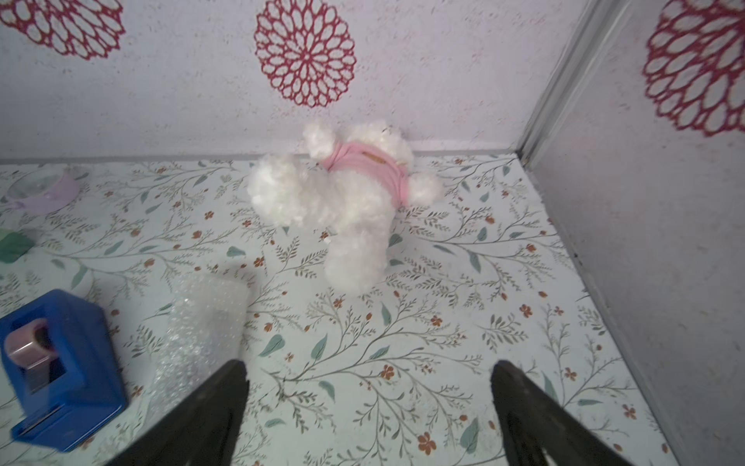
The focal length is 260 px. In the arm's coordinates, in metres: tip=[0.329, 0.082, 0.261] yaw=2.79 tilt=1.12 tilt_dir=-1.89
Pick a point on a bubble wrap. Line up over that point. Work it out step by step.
Bubble wrap: pixel (210, 303)
Where the gripper would land: (382, 421)
Offset right in the image ≈ -0.210 m
Offset up in the image ≈ 0.108 m
Image right, in the arm's axes = (cos(yaw), sin(yaw)) = (cos(2.79), sin(2.79)) = (-0.939, 0.344)
Image up, in the arm's axes = (-sin(yaw), cos(yaw)) = (-0.344, -0.939)
Move = offset right · image right + offset up · image up = -0.210 · (-0.939, 0.344) + 0.108 · (-0.344, -0.939) = (0.160, -0.174) m
Target = tip + move = (0.329, 0.082) + (0.160, -0.174) = (0.489, -0.092) m
Length of the move = √(0.160² + (-0.174)²) = 0.236 m
Lined up to begin with (within 0.02 m)? 0.236 ≥ 0.02, so no
